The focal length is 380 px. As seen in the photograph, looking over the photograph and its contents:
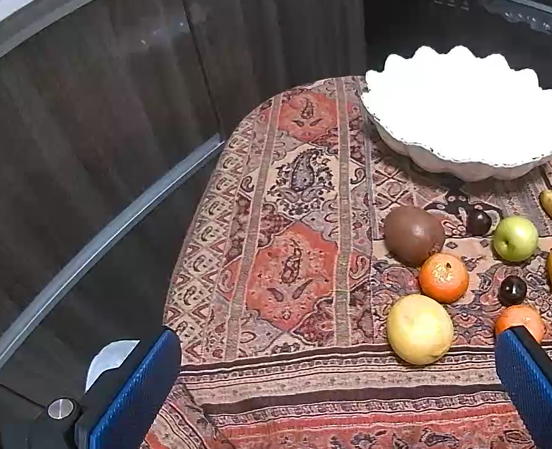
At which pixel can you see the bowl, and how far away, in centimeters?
(467,114), 49.9 centimeters

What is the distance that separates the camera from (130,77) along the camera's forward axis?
0.484 metres

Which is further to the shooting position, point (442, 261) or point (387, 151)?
point (387, 151)

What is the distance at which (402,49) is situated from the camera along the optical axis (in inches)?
28.67

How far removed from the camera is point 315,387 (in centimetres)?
30.8

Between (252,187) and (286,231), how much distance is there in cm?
8.9

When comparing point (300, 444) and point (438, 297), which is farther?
point (438, 297)

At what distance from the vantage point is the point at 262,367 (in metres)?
0.331

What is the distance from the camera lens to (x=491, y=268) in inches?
13.55

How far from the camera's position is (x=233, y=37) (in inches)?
22.87

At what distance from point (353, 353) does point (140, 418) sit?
0.265 m

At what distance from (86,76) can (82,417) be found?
0.476 metres

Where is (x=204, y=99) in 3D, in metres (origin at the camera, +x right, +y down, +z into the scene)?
(-0.123, -0.205, 0.605)

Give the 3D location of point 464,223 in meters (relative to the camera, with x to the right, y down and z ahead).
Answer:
(0.209, 0.000, 0.389)

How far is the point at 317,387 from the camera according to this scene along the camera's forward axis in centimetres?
30.8

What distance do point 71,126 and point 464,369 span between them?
531 millimetres

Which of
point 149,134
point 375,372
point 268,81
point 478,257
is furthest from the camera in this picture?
point 268,81

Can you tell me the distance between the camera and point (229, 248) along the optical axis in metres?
0.426
